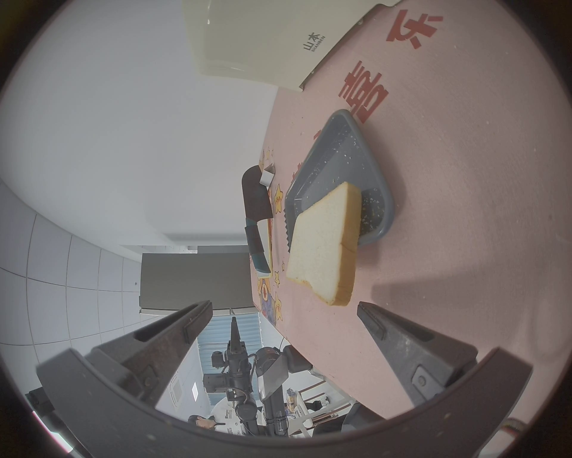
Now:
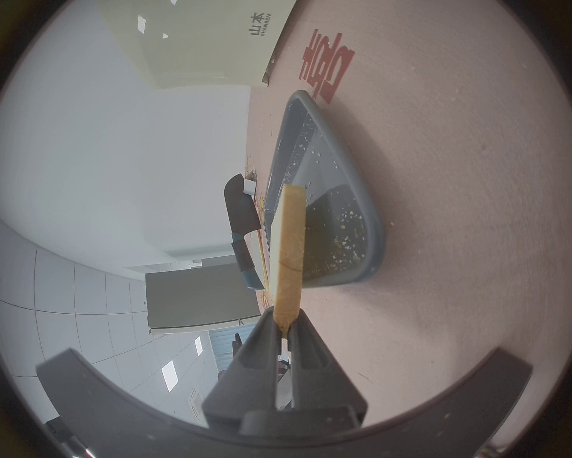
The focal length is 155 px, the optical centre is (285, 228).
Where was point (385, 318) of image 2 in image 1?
[391, 273]
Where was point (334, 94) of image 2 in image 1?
[368, 118]
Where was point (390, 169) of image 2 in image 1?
[400, 174]
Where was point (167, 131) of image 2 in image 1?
[191, 115]
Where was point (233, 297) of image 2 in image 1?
[227, 286]
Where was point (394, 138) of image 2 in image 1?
[405, 156]
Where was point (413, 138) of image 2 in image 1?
[416, 158]
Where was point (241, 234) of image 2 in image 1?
[255, 220]
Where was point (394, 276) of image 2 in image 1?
[398, 240]
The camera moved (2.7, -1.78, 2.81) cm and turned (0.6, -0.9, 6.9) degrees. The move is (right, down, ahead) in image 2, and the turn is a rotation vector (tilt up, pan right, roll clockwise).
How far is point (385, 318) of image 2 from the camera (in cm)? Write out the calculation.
Match in image 1: (391, 273)
Lens distortion: too large to triangulate
Depth: about 5.2 cm
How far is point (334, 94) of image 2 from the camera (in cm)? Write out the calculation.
Match in image 1: (368, 118)
Lens distortion: too large to triangulate
Depth: about 6.3 cm
